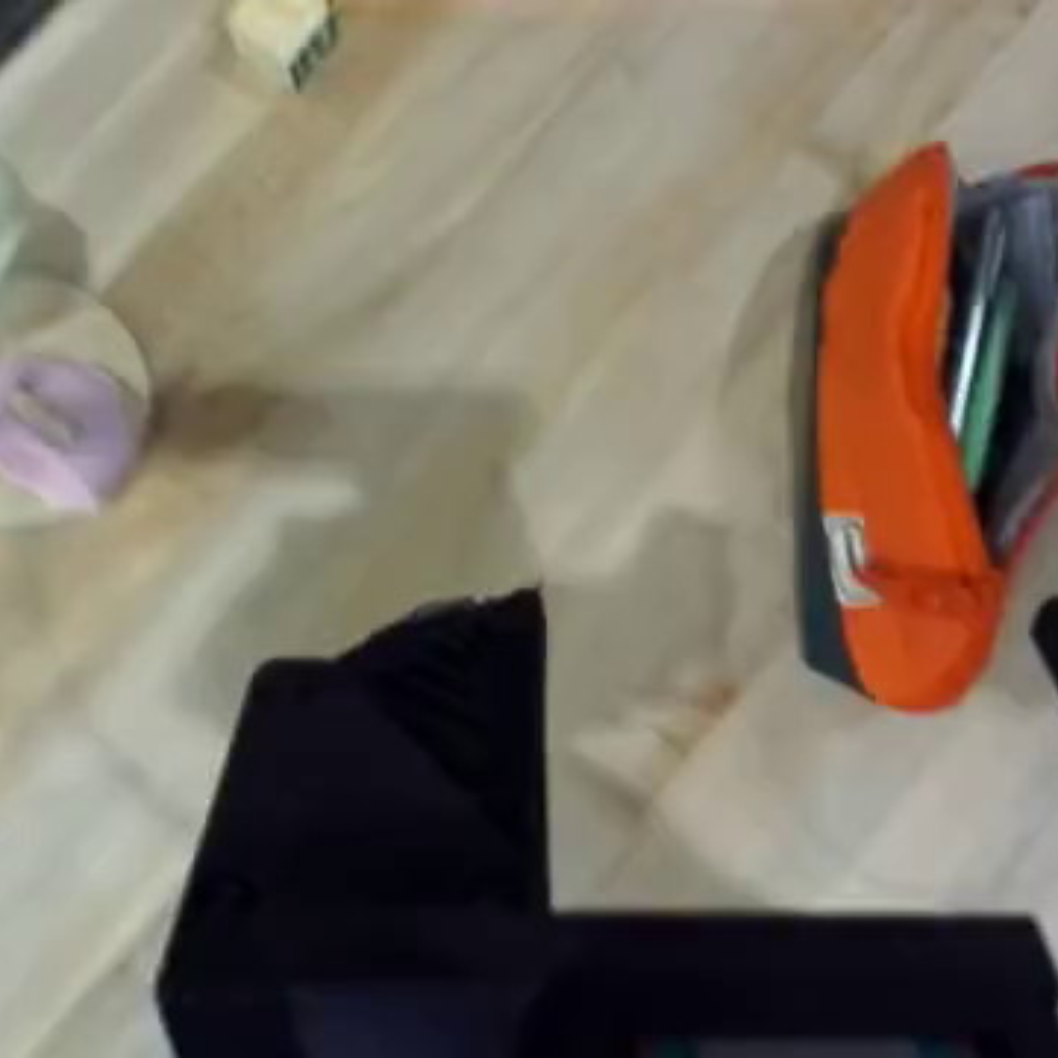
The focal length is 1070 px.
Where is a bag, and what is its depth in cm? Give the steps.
Pixel: (915, 533)
Opposite edges: (901, 709), (985, 181)
Apparent size = √((985 - 901)² + (709 - 181)²) = 535 px
Actual size ≈ 22.4 cm
Distance = focal length · actual size / apparent size = 1070 · 22.4 / 535 = 44.8 cm
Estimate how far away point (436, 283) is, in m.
0.458
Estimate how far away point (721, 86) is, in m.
0.476
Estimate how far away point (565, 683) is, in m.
0.463
